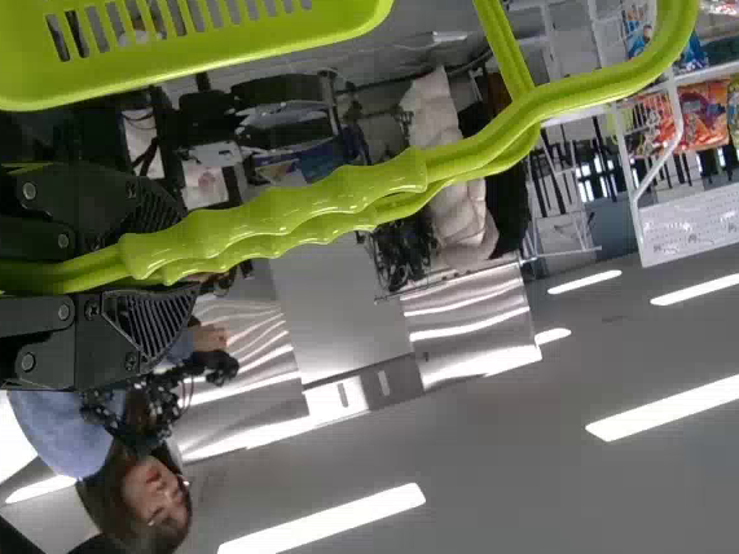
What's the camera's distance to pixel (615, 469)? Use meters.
2.932 meters.
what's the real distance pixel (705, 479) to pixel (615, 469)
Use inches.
17.0 inches.
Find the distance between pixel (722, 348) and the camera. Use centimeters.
425.0 centimeters.
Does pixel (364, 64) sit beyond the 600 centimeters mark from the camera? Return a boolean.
False
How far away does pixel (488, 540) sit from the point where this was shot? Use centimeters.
258.2 centimeters.
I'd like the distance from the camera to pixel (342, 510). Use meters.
3.031 meters.
